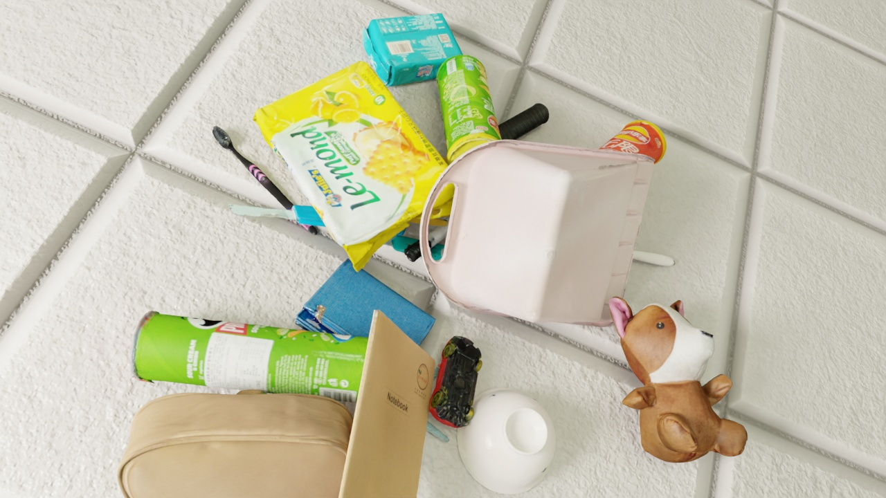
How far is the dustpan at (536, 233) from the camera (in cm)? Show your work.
Opposite edges: (420, 233), (638, 233)
Real size across the line of sight ≈ 25.8 cm
Size in the image = 638 − 420 = 218 px
Focal length ≈ 640 px
Depth = focal length × real size ÷ size in the image = 640 × 25.8 ÷ 218 = 75.7 cm
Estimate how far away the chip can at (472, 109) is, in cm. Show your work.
Opposite edges: (453, 56), (473, 147)
Real size across the line of sight ≈ 12.1 cm
Size in the image = √((473 − 453)² + (147 − 56)²) = 93 px
Depth = focal length × real size ÷ size in the image = 640 × 12.1 ÷ 93 = 83.3 cm
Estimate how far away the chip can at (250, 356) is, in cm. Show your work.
Opposite edges: (133, 344), (361, 371)
Real size across the line of sight ≈ 23.4 cm
Size in the image = √((361 − 133)² + (371 − 344)²) = 230 px
Depth = focal length × real size ÷ size in the image = 640 × 23.4 ÷ 230 = 65.1 cm
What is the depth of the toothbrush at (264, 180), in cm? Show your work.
Opposite edges: (213, 128), (317, 233)
Real size across the line of sight ≈ 18.3 cm
Size in the image = √((317 − 213)² + (233 − 128)²) = 148 px
Depth = focal length × real size ÷ size in the image = 640 × 18.3 ÷ 148 = 79.1 cm
